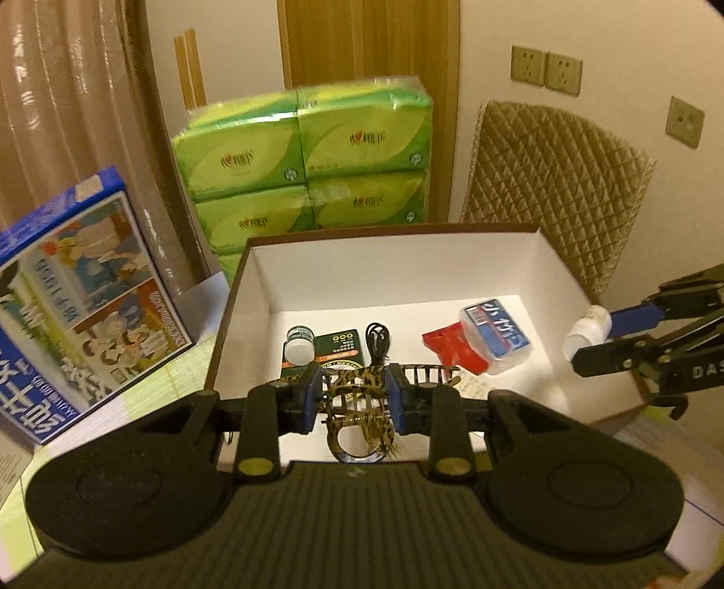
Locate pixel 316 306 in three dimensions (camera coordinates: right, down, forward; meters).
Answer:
(-0.050, 0.023, 0.434)

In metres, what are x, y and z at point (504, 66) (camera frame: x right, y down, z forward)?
(0.357, -0.532, 0.624)

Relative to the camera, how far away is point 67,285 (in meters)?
0.240

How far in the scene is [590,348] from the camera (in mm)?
160

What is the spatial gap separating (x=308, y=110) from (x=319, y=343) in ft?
0.839

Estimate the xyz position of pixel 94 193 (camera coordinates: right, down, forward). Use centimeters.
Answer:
(-24.3, -8.8, 23.5)

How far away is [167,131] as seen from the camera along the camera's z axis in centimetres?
98.0

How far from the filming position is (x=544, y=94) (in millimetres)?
596

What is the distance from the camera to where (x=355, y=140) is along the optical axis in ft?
1.045

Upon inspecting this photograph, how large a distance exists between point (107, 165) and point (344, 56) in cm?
95.6

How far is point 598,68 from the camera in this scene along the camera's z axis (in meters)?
0.461

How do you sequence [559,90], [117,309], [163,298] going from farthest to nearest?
[559,90] > [163,298] > [117,309]

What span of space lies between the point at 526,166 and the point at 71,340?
879mm

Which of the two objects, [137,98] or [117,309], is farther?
[137,98]

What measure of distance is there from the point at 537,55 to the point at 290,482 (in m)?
0.863

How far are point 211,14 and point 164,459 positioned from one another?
0.764 m

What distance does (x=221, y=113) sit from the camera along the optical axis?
0.987ft

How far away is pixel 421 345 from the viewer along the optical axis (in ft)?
1.278

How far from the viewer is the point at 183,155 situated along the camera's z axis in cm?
29.8

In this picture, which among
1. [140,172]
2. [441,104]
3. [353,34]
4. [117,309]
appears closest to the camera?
[117,309]

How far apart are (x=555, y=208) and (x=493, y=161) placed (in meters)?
0.188

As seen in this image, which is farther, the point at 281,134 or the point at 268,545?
the point at 281,134

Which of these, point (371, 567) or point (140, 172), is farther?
point (140, 172)
